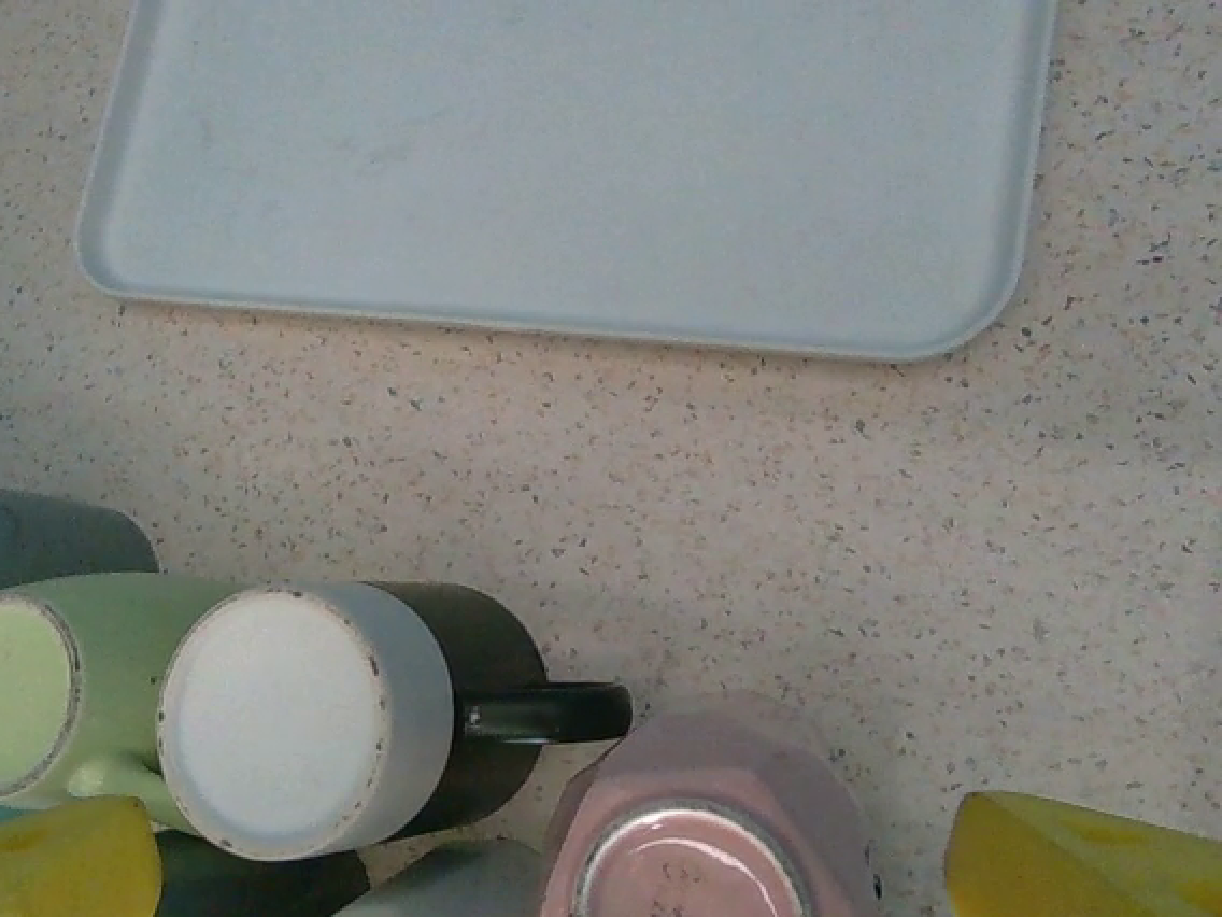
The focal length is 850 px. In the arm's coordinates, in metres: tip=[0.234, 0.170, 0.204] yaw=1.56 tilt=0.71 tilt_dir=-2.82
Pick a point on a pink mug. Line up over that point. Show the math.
Pink mug: at (691, 915)
Where the gripper would land: (661, 774)
Offset right in the picture ≈ 0.005 m
Offset up in the picture ≈ -0.027 m
Picture right, in the arm's axes = (cos(yaw), sin(yaw)) = (cos(1.56), sin(1.56)) = (0.011, 1.000)
Picture up, in the arm's axes = (-sin(yaw), cos(yaw)) = (-1.000, 0.011)
Move = offset right × picture right + offset up × picture up = 0.005 × (0.011, 1.000) + (-0.027) × (-1.000, 0.011) = (0.027, 0.005) m
Target = tip + move = (0.234, 0.170) + (0.027, 0.005) = (0.261, 0.175) m
Length of the move = √(0.027² + 0.005²) = 0.027 m
Lined up before moving (within 0.02 m)? 0.027 ≥ 0.02, so no
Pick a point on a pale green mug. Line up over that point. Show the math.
Pale green mug: at (5, 694)
Where the gripper would land: (661, 774)
Offset right in the picture ≈ -0.183 m
Offset up in the picture ≈ 0.018 m
Picture right, in the arm's axes = (cos(yaw), sin(yaw)) = (cos(1.56), sin(1.56)) = (0.011, 1.000)
Picture up, in the arm's axes = (-sin(yaw), cos(yaw)) = (-1.000, 0.011)
Move = offset right × picture right + offset up × picture up = -0.183 × (0.011, 1.000) + 0.018 × (-1.000, 0.011) = (-0.020, -0.183) m
Target = tip + move = (0.234, 0.170) + (-0.020, -0.183) = (0.214, -0.013) m
Length of the move = √((-0.020)² + (-0.183)²) = 0.184 m
Lined up before moving (within 0.02 m)? 0.184 ≥ 0.02, so no
